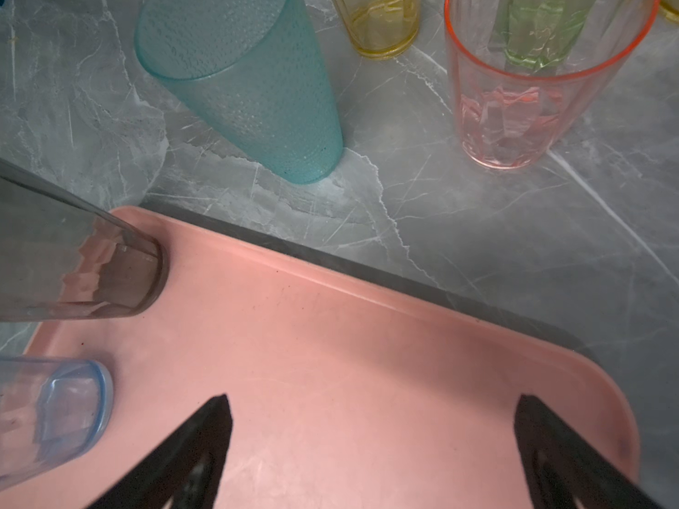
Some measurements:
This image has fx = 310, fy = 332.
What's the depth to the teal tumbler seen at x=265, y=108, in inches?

5.9 in

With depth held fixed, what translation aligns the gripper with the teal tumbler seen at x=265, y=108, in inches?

Left by 1.9 in, then up by 2.8 in

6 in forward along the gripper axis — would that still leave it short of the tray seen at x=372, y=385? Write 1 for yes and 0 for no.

0

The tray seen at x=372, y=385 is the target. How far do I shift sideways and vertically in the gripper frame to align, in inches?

Right by 0.1 in, then down by 2.8 in

